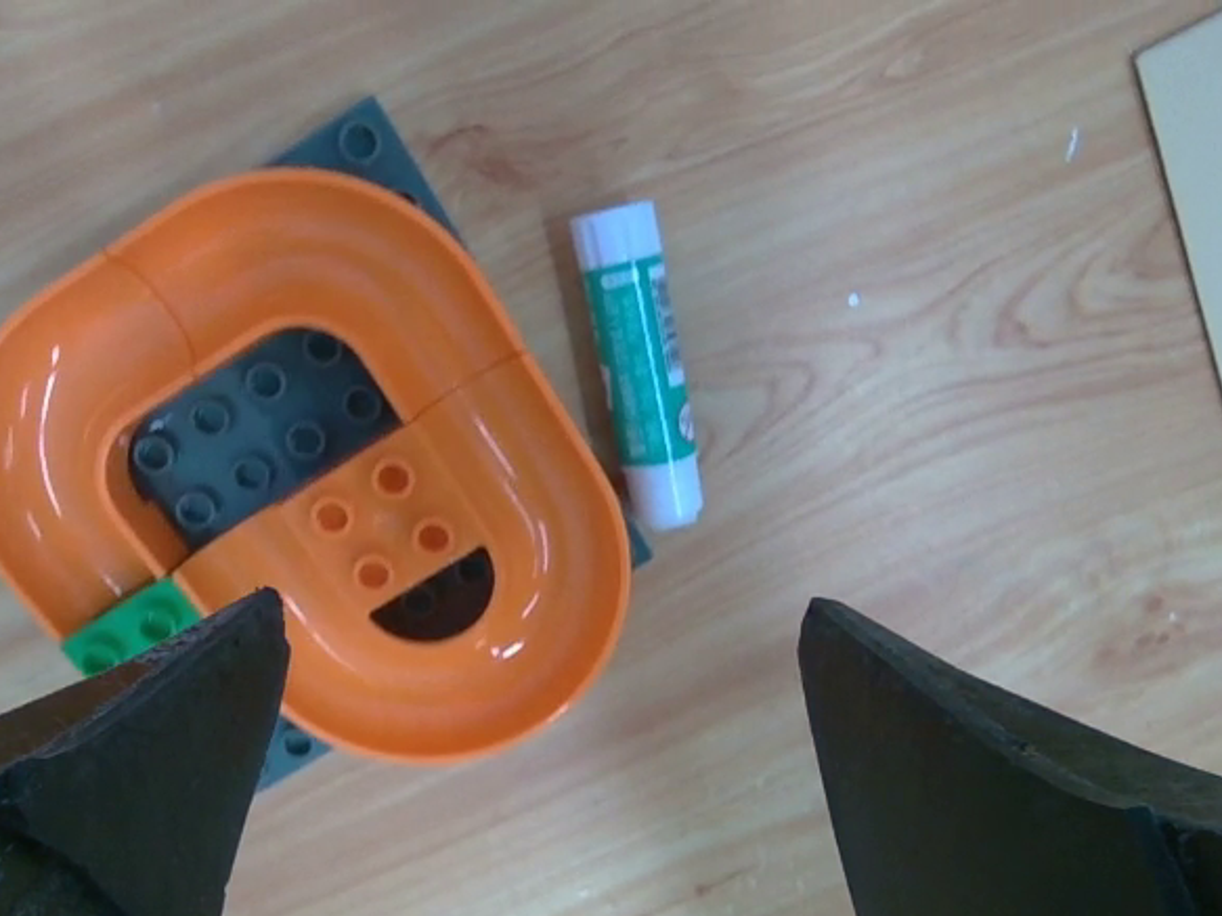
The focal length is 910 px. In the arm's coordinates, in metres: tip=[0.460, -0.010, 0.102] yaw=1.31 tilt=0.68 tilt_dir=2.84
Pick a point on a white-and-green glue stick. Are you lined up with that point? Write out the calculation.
White-and-green glue stick: at (642, 367)
Where the gripper would land if lowered straight down: (534, 531)
Gap right in the image ≈ 0.025 m
Gap up in the image ≈ 0.038 m
Image right, in the arm's axes = (cos(yaw), sin(yaw)) = (cos(1.31), sin(1.31)) = (0.258, 0.966)
Image up, in the arm's axes = (-sin(yaw), cos(yaw)) = (-0.966, 0.258)
Move = gap right · image right + gap up · image up = 0.025 · (0.258, 0.966) + 0.038 · (-0.966, 0.258) = (-0.030, 0.034) m
Goal = tip + move = (0.460, -0.010) + (-0.030, 0.034) = (0.430, 0.024) m
Length of the move = √((-0.030)² + 0.034²) = 0.045 m
Lined up (within 0.02 m)? 0.045 ≥ 0.02, so no
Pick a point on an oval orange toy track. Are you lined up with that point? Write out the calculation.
Oval orange toy track: at (63, 401)
Where the gripper would land if lowered straight down: (534, 531)
Gap right in the image ≈ -0.101 m
Gap up in the image ≈ 0.030 m
Image right, in the arm's axes = (cos(yaw), sin(yaw)) = (cos(1.31), sin(1.31)) = (0.258, 0.966)
Image up, in the arm's axes = (-sin(yaw), cos(yaw)) = (-0.966, 0.258)
Move = gap right · image right + gap up · image up = -0.101 · (0.258, 0.966) + 0.030 · (-0.966, 0.258) = (-0.055, -0.090) m
Goal = tip + move = (0.460, -0.010) + (-0.055, -0.090) = (0.405, -0.100) m
Length of the move = √((-0.055)² + (-0.090)²) = 0.105 m
Lined up (within 0.02 m)? 0.105 ≥ 0.02, so no
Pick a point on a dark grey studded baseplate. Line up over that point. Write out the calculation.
Dark grey studded baseplate: at (254, 430)
Where the gripper would land if lowered straight down: (534, 531)
Gap right in the image ≈ -0.065 m
Gap up in the image ≈ 0.022 m
Image right, in the arm's axes = (cos(yaw), sin(yaw)) = (cos(1.31), sin(1.31)) = (0.258, 0.966)
Image up, in the arm's axes = (-sin(yaw), cos(yaw)) = (-0.966, 0.258)
Move = gap right · image right + gap up · image up = -0.065 · (0.258, 0.966) + 0.022 · (-0.966, 0.258) = (-0.038, -0.057) m
Goal = tip + move = (0.460, -0.010) + (-0.038, -0.057) = (0.422, -0.067) m
Length of the move = √((-0.038)² + (-0.057)²) = 0.069 m
Already lined up (within 0.02 m)? 0.069 ≥ 0.02, so no
